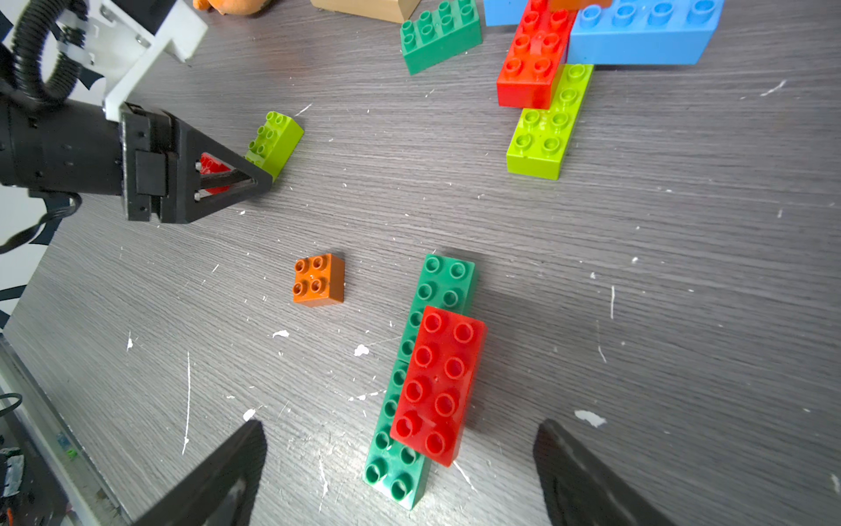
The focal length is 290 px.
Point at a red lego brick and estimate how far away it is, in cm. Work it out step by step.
Position in the image: (427, 426)
Endpoints: (406, 377), (470, 395)
Size in pixels = √((470 − 406)² + (395 − 377)²) = 66 px
True size ≈ 3.3 cm
Depth = focal length × true size / size in pixels = 290 × 3.3 / 66 = 14.5 cm
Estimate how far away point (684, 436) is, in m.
0.131
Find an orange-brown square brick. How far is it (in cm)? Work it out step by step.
Position in the image: (319, 272)
Endpoints: (295, 280), (343, 280)
Size in pixels = 343 − 295 = 48 px
True size ≈ 3.6 cm
Depth = focal length × true size / size in pixels = 290 × 3.6 / 48 = 21.8 cm
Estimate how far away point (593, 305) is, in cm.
15.9
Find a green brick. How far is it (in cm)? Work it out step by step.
Position in the image: (544, 126)
Endpoints: (523, 109), (573, 126)
Size in pixels = √((573 − 523)² + (126 − 109)²) = 53 px
True size ≈ 3.0 cm
Depth = focal length × true size / size in pixels = 290 × 3.0 / 53 = 16.4 cm
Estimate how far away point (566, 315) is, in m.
0.163
